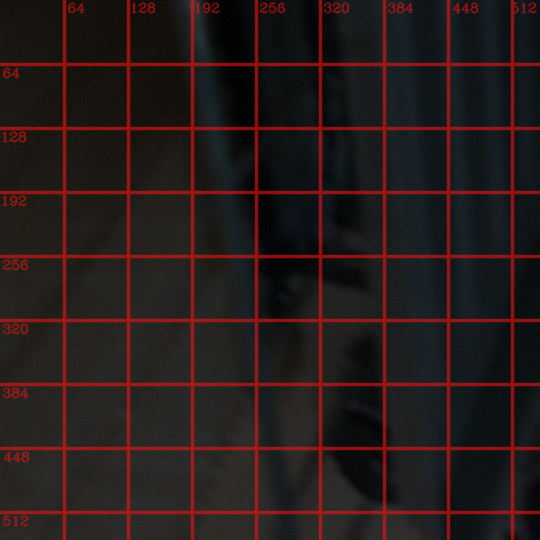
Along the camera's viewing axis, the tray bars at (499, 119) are 21 centimetres out.
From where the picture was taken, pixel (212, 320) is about 29 centimetres away.
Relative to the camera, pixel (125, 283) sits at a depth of 26 centimetres.
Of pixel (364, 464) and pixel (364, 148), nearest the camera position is pixel (364, 148).
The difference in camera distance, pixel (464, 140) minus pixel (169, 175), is -7 centimetres.
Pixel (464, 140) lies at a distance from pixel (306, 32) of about 9 centimetres.
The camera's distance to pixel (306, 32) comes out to 28 centimetres.
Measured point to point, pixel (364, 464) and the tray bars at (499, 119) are 12 centimetres apart.
